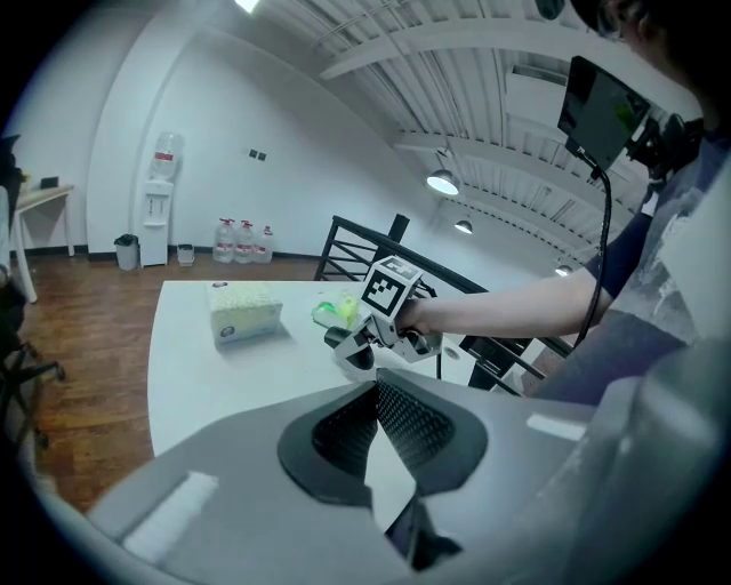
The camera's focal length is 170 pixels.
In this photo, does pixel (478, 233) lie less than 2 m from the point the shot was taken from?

no

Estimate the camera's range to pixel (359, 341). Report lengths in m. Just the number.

0.27

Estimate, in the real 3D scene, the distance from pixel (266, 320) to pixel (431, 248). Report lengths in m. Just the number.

4.82

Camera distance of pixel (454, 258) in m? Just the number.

4.23

